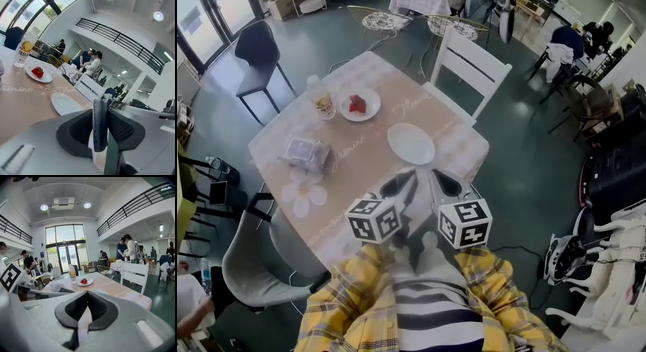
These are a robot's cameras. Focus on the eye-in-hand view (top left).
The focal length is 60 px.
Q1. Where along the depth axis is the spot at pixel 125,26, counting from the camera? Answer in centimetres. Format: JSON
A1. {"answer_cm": 211.2}

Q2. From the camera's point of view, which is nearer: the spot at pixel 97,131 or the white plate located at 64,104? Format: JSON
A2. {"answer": "spot at pixel 97,131"}

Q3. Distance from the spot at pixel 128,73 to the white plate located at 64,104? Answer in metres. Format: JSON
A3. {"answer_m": 4.551}

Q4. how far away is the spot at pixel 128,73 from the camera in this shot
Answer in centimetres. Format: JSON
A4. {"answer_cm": 363.1}

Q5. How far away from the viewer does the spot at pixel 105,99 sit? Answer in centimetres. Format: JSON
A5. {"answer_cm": 206.5}

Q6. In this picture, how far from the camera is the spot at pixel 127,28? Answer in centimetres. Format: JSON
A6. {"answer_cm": 208.4}

